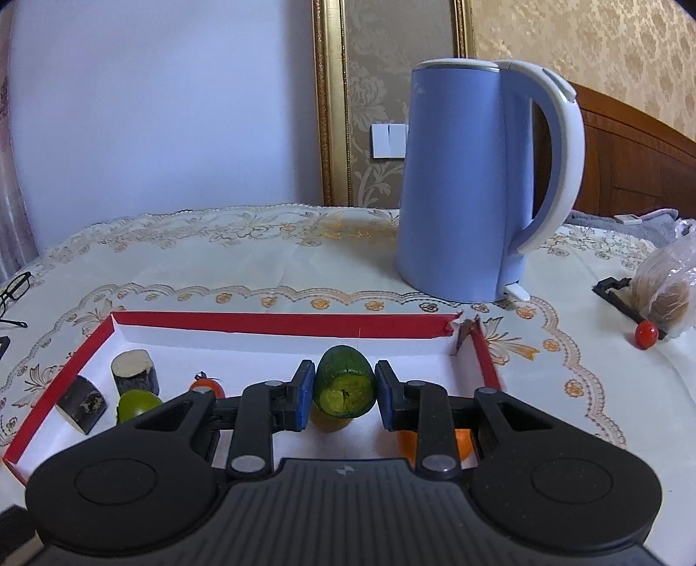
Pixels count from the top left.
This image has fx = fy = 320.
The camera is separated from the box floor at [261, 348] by 253 mm.
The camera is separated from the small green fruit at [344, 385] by 120 mm.
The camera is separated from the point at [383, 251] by 417 mm.
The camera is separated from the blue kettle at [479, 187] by 257 mm.
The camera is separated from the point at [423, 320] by 235 mm.
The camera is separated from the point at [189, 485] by 46 mm.
